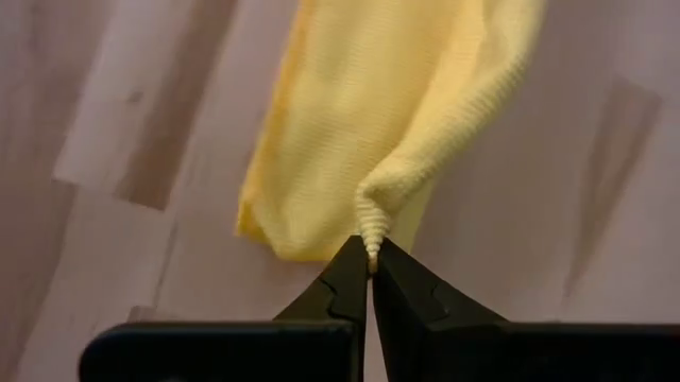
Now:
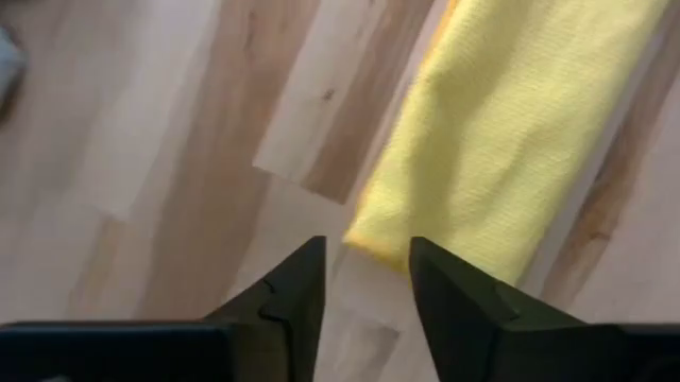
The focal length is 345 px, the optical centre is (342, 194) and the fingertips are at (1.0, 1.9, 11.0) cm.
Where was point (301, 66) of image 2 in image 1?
[101, 69]
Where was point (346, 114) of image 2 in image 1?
[157, 116]
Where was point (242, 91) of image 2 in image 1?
[31, 96]
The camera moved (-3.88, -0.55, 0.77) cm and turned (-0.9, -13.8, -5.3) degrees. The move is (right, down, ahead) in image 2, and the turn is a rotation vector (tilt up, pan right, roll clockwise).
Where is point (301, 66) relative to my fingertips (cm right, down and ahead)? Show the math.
Match in image 1: (101, 69)
Lens distortion: small
Corrected for the turn = (101, 69) rotated by (0.9, 13.8, 5.3) degrees = (218, 62)
Shift in x = 218 − 301 = -83 px
Pixels from centre = 218 − 342 = -124 px
Depth = (focal length × move right − pixels from centre × move ahead) / shift = (345 × (-3.88) − (-124) × 0.77) / (-83) = (-1338.6 − (-95.48)) / (-83) = -1243.12 / (-83) = 15.0 cm
Right of the camera = (x − centre x) × depth / focal length = (301 − 342) × 15.0 / 345 = -1.8 cm
Down from the camera = (y − centre y) × depth / focal length = (66 − 194) × 15.0 / 345 = -5.6 cm
Offset = (right, down, depth) − fingertips = (-1.8, -5.6, 15.0) − (1.0, 1.9, 11.0) = (-2.8, -7.5, 4.0) cm
Would closing now pinch that exact spot? no
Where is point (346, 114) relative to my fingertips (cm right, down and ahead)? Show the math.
Match in image 1: (157, 116)
Lens distortion: small
Corrected for the turn = (157, 116) rotated by (0.9, 13.8, 5.3) degrees = (260, 106)
Shift in x = 260 − 346 = -86 px
Pixels from centre = 260 − 342 = -82 px
Depth = (focal length × move right − pixels from centre × move ahead) / shift = (345 × (-3.88) − (-82) × 0.77) / (-86) = (-1338.6 − (-63.14)) / (-86) = -1275.46 / (-86) = 14.8 cm
Right of the camera = (x − centre x) × depth / focal length = (346 − 342) × 14.8 / 345 = 0.2 cm
Down from the camera = (y − centre y) × depth / focal length = (114 − 194) × 14.8 / 345 = -3.4 cm
Offset = (right, down, depth) − fingertips = (0.2, -3.4, 14.8) − (1.0, 1.9, 11.0) = (-0.8, -5.3, 3.8) cm
Would closing now pinch that exact spot? no
